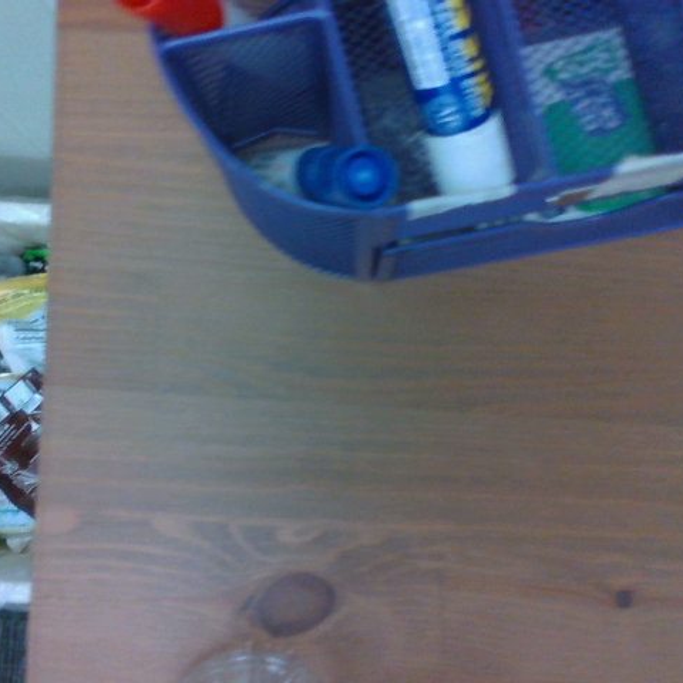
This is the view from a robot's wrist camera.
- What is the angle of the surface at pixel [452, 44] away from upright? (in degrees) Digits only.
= 62
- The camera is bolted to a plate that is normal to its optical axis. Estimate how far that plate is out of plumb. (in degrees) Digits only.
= 86
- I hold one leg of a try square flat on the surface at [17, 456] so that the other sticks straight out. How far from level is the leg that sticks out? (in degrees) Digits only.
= 74
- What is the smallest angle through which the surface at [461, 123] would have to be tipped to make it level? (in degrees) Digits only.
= 36
